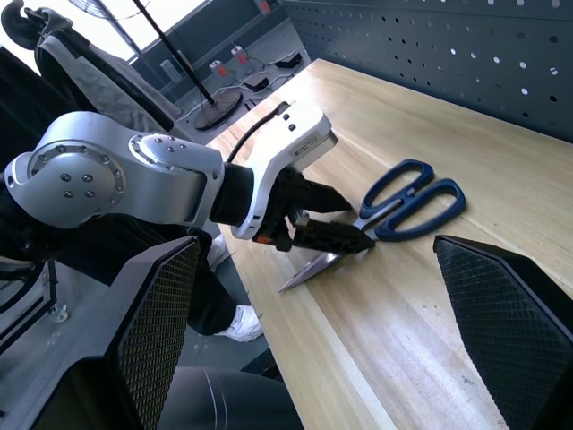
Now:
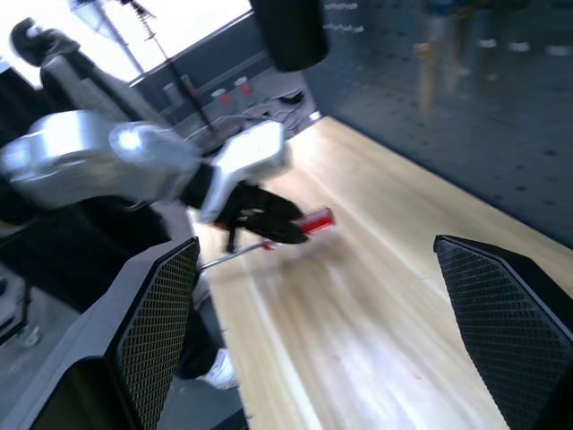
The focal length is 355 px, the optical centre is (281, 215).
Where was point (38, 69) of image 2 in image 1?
[33, 52]
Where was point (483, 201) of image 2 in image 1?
[468, 107]
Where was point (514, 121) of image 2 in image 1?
[484, 10]
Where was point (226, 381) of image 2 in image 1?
[246, 333]
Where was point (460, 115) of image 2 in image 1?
[436, 19]
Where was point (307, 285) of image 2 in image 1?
hidden
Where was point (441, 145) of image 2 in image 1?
[424, 58]
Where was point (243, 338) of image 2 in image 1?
[250, 256]
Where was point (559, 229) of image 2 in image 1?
[535, 117]
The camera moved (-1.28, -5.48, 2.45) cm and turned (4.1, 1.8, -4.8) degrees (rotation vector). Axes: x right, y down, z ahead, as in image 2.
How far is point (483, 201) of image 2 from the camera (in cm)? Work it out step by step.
Match in image 1: (468, 107)
Lens distortion: small
Corrected for the turn = (468, 107) rotated by (-4.1, -1.8, 4.8) degrees = (458, 151)
Parallax in y = 151 - 201 = -50 px
Pixels from centre = 151 - 215 = -64 px
Depth = (focal length * move down - pixels from centre * move ahead) / parallax = (355 * (-5.48) - (-64) * 2.45) / (-50) = (-1945.4 - (-156.8)) / (-50) = -1788.6 / (-50) = 35.8 cm
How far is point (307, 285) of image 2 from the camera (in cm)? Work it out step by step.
Match in image 1: hidden, so can't triangulate
Depth by eye ~ 36.7 cm
